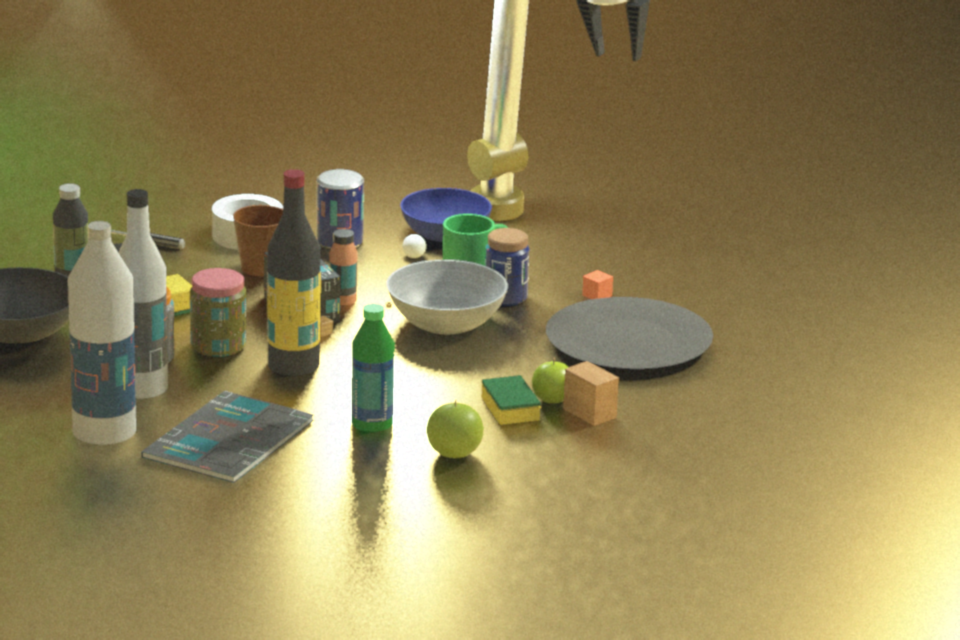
**Question:** Quick one: depth of the can at (339, 206)? A rough figure will do. Spell it out.
**Answer:** Five hundred twenty centimetres

**Question:** Checking: how far is point (669, 128) from my camera right now? A rough figure will do. Spell it out.
**Answer:** Five hundred seventy-four centimetres

**Question:** Is the camera more than 1100 centimetres away from the bottle at (293, 286)? Answer yes or no.
**Answer:** No

**Question:** What is the depth value of point (110, 393)? A rough figure will do. Spell it out.
**Answer:** Four hundred fifty-eight centimetres

**Question:** How far back from the lens is the book at (228, 436)? A rough figure will do. Spell it out.
**Answer:** Four hundred sixty-two centimetres

**Question:** Is it more than 880 centimetres from the camera to the cup at (255, 235)? Answer yes or no.
**Answer:** No

**Question:** Depth of point (616, 335) from the viewer? A rough figure will do. Spell it out.
**Answer:** Four hundred ninety-seven centimetres

**Question:** i need the depth for point (433, 344)
A rough figure will do. Spell it out.
**Answer:** Four hundred ninety-three centimetres

